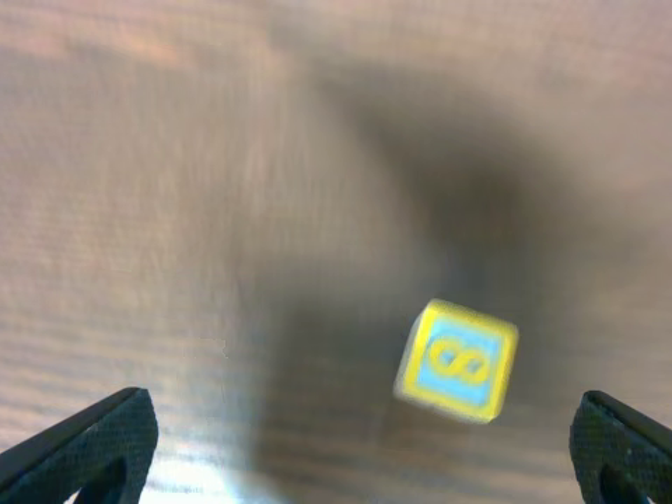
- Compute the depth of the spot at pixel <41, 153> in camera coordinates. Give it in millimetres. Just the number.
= 208
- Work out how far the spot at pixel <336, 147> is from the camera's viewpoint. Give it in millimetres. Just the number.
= 207
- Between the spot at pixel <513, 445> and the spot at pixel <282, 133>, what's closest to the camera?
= spot at pixel <513, 445>
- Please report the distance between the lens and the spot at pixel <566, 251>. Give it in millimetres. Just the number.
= 189
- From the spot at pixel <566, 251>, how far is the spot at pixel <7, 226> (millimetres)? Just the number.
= 236
